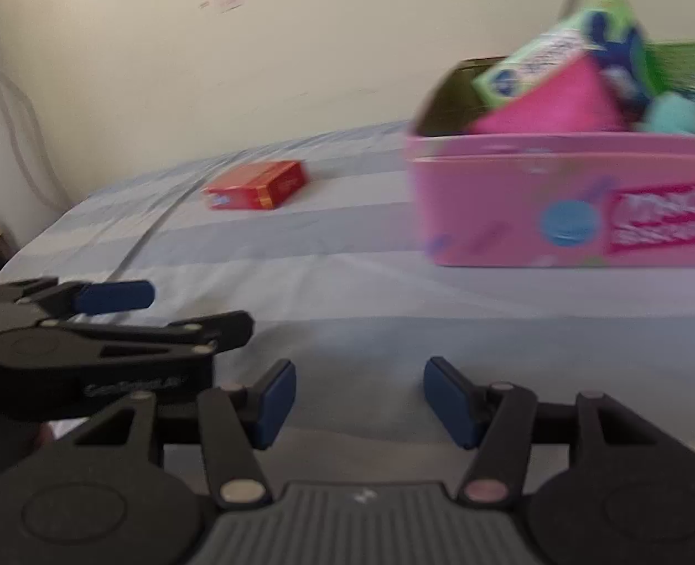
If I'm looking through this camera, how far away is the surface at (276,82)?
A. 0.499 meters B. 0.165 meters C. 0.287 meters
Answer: A. 0.499 meters
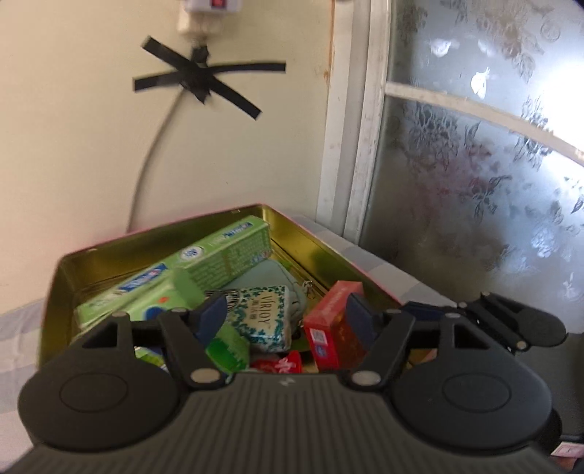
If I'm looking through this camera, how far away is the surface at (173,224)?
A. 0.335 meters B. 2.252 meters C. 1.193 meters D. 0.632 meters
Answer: A. 0.335 meters
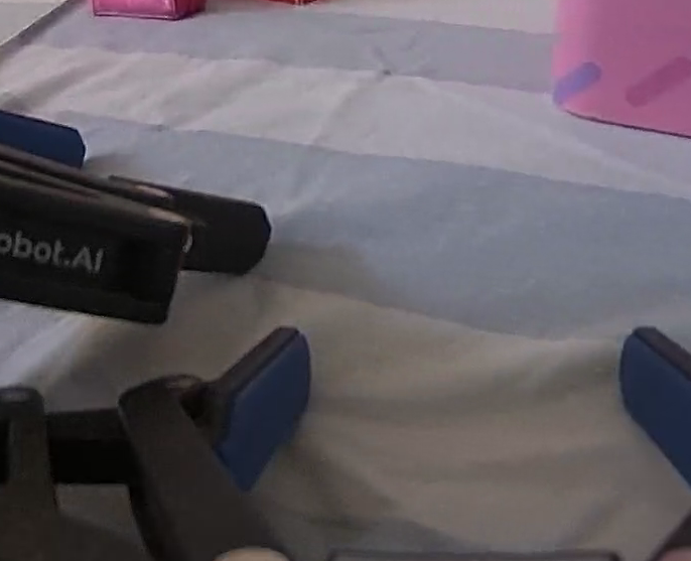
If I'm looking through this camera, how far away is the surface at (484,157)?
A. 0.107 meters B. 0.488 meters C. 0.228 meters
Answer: C. 0.228 meters
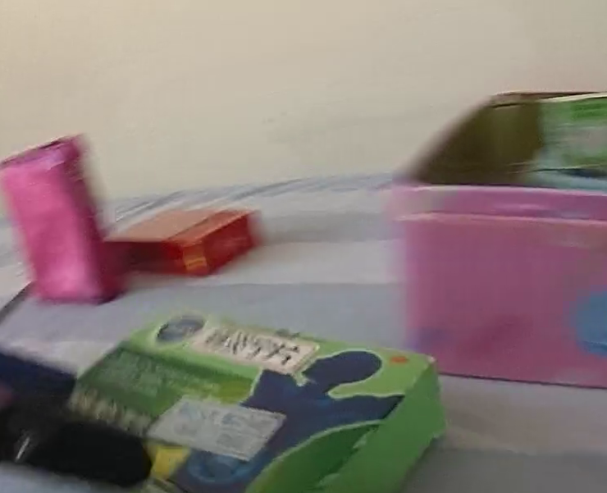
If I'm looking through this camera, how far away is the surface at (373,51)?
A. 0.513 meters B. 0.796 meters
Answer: A. 0.513 meters
